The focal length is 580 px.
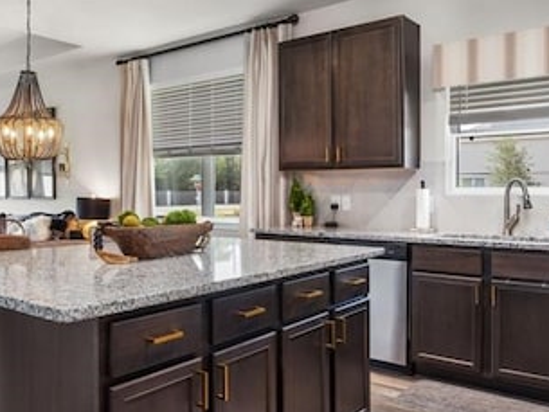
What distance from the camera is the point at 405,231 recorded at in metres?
4.44

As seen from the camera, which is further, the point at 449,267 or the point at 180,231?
the point at 449,267

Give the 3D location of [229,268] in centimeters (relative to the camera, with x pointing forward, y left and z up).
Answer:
(218, 18, -24)

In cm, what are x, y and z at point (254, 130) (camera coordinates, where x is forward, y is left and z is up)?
(510, 19, 67)

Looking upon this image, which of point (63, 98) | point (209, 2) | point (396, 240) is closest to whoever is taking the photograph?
point (396, 240)

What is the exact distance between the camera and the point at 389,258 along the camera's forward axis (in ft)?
12.9

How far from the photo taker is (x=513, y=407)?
343 centimetres

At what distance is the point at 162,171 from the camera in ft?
20.5

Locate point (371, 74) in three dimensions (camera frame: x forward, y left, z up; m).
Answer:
(4.20, -0.68, 0.95)

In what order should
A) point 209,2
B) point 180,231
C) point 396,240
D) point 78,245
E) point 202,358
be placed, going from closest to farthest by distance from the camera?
point 202,358 → point 180,231 → point 78,245 → point 396,240 → point 209,2

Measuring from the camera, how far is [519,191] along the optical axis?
403 centimetres

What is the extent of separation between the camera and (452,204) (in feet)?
14.1

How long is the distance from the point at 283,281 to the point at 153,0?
3220mm

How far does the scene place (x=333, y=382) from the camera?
8.50 feet

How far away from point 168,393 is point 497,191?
3119mm

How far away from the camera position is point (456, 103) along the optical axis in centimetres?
430

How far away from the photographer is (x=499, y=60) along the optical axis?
4014mm

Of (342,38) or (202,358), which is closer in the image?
(202,358)

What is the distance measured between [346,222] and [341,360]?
87.8 inches

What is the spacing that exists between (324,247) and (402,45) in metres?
1.89

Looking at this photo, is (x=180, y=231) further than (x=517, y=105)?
No

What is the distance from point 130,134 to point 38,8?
1777 millimetres

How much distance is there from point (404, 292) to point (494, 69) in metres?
1.63
